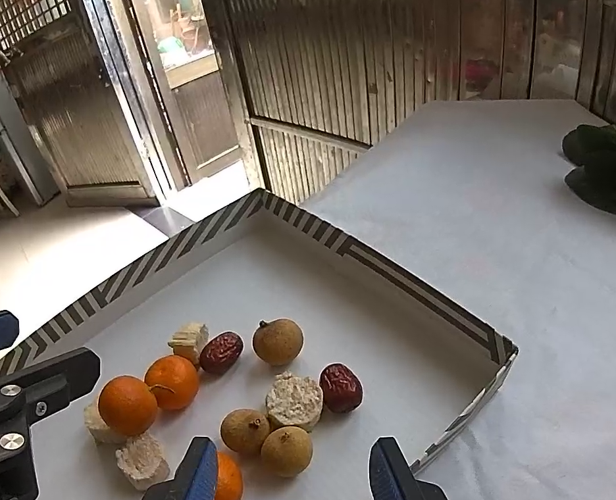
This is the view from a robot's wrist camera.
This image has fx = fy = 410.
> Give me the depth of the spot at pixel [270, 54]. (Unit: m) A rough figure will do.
0.91 metres
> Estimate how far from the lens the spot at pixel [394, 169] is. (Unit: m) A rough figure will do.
0.39 metres
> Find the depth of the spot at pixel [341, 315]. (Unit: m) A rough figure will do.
0.25 metres
